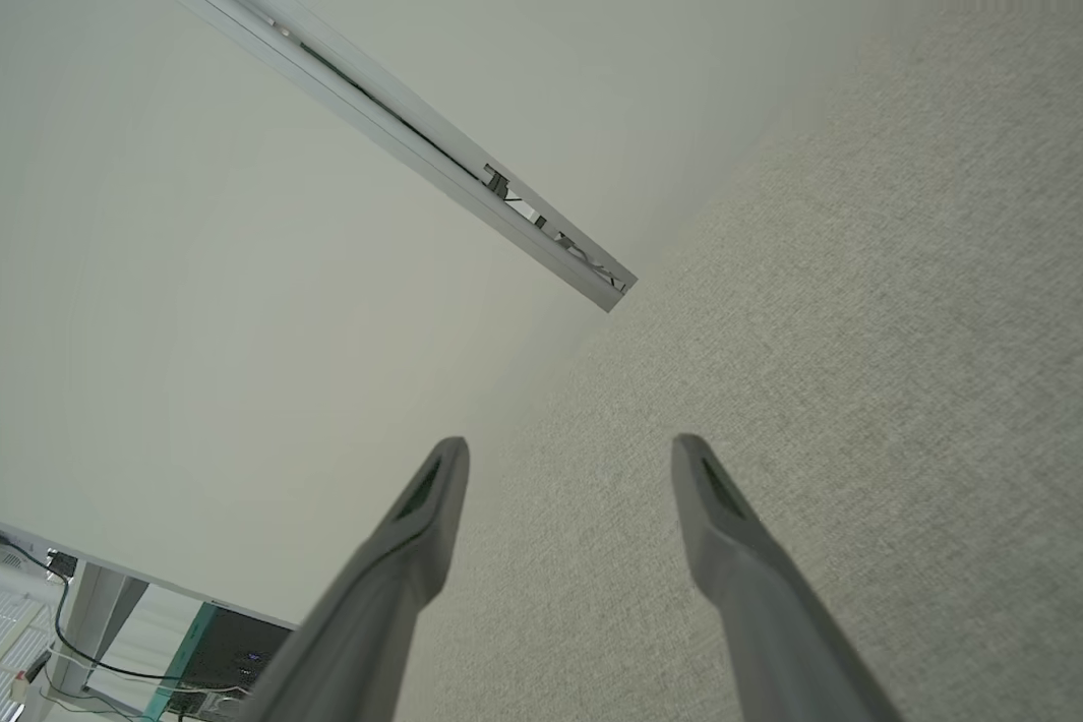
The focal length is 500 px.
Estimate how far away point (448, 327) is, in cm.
74.0
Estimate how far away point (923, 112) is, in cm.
23.2
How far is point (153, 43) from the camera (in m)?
0.531
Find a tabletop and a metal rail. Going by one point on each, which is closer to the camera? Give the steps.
Tabletop: pixel (931, 357), depth ≈ 16.6 cm
Metal rail: pixel (441, 163), depth ≈ 62.6 cm
Compare the depths: 16.6 < 62.6
Answer: tabletop
